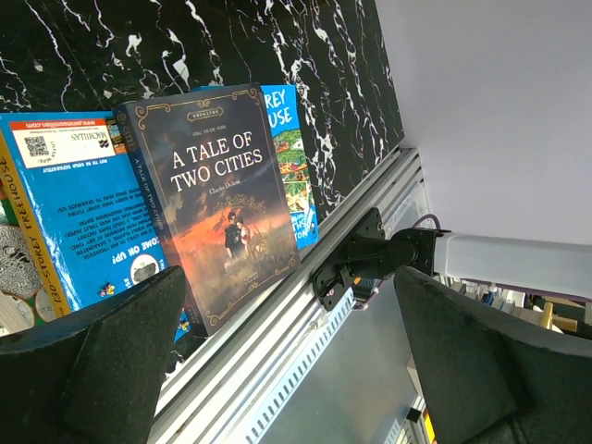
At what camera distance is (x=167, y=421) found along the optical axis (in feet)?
1.189

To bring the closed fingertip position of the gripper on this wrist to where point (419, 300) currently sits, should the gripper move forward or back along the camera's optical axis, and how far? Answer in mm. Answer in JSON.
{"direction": "back", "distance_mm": 28}

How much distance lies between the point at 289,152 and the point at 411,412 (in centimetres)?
69.2

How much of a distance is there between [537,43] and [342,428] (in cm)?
68.8

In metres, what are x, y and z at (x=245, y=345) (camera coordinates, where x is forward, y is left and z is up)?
(0.435, 0.063, -0.145)

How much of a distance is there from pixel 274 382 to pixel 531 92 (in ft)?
1.988

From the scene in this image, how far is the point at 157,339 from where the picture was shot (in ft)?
0.379

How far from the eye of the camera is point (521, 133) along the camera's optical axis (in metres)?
0.633

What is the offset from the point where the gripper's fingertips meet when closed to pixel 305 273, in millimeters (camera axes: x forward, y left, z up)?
(361, -14, -48)

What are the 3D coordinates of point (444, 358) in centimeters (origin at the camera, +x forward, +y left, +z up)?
(10.2, -4.2, -3.8)

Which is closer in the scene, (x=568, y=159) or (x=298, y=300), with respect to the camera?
(x=298, y=300)

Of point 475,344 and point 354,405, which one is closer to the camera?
point 475,344

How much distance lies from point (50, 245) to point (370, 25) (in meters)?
0.583

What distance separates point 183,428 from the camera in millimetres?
375

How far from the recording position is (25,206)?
8.72 inches

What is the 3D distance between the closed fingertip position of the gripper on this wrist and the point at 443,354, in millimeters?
66

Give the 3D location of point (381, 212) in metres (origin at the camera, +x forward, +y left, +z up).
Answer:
(0.663, -0.154, 0.024)

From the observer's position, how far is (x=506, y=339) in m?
0.074

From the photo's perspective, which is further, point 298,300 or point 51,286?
point 298,300

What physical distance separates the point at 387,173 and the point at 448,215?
0.758ft

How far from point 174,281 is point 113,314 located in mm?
41

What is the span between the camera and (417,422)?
2.636ft

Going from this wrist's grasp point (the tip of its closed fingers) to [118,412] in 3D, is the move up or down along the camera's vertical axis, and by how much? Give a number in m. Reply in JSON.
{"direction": "down", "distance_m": 0.028}

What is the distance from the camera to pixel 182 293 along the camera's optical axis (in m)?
0.143

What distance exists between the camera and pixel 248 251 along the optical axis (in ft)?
1.214

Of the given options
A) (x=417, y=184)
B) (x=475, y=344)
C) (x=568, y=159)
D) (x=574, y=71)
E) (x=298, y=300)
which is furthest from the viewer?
(x=417, y=184)

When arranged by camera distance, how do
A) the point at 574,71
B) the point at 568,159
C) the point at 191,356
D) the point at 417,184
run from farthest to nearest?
1. the point at 417,184
2. the point at 568,159
3. the point at 574,71
4. the point at 191,356
